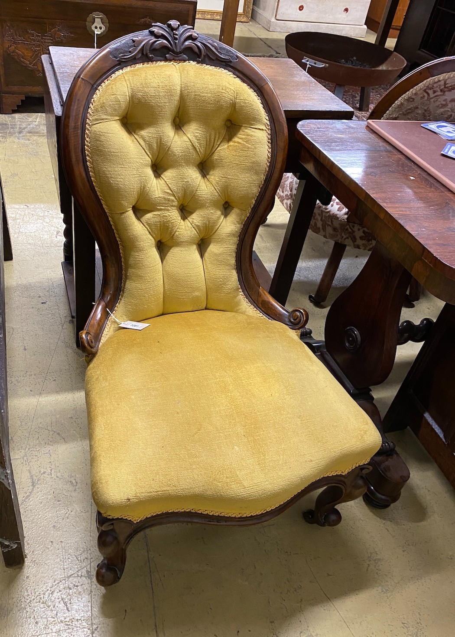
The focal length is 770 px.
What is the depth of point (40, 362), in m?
2.020
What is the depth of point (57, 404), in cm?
191.5
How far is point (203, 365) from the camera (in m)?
1.528
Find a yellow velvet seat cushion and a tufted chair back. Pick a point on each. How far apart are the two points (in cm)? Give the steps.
Yellow velvet seat cushion: pixel (215, 417), depth ≈ 143.5 cm
Tufted chair back: pixel (175, 167), depth ≈ 157.2 cm
Offset in the image plane ≈ 49.8 cm
Depth offset = 157.2 − 143.5 = 13.7 cm
Total distance = √(offset in the image plane² + depth offset²) = √(49.8² + 13.7²) = 51.7 cm
